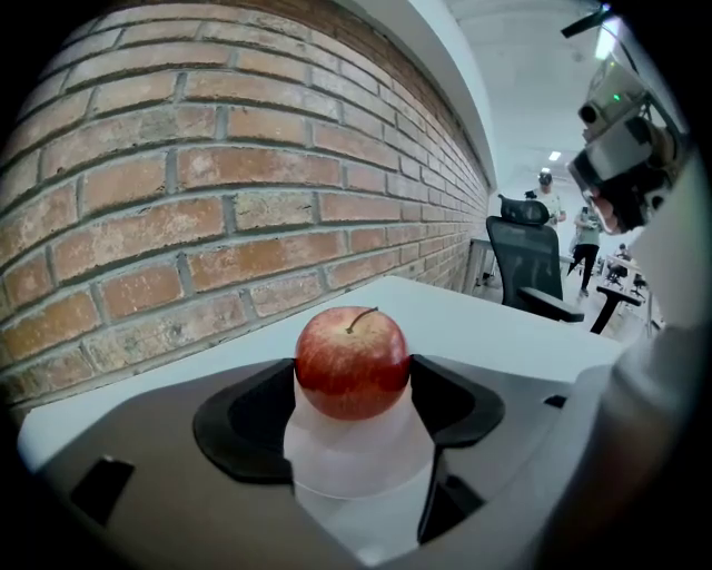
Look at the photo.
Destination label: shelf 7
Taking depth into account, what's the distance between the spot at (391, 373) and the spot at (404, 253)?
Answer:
Looks like 40.2 cm.
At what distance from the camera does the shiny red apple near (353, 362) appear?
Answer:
The depth is 7.6 cm.
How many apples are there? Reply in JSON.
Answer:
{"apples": 1}
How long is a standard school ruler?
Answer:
About 30 cm
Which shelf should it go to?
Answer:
It should go to shelf 7.
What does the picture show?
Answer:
A gripper's jaws are around a red apple above a white table beside a brick wall, with an office chair and people in the background.
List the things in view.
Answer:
Apple, gripper, table, brick wall, office chair, people
